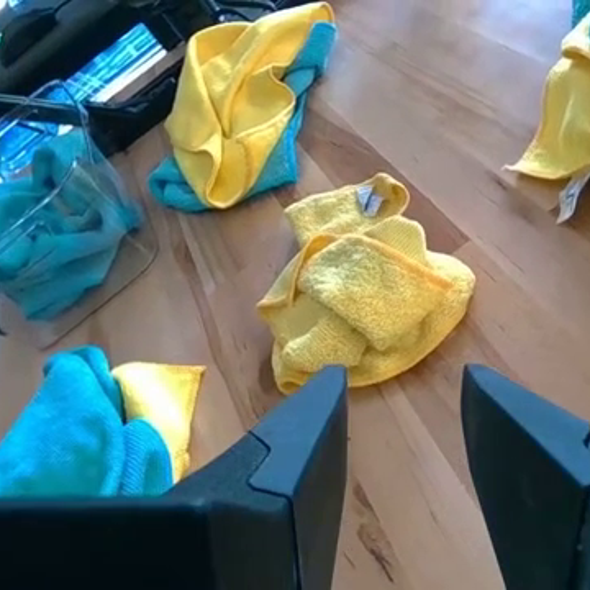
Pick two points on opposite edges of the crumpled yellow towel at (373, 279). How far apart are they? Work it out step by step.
True size ≈ 12.9 cm
Edges: (261, 315), (449, 256)
Size in the image = √((449 - 261)² + (315 - 256)²) = 197 px
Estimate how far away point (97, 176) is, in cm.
46.6
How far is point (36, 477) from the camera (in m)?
0.292
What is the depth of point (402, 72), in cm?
47.1
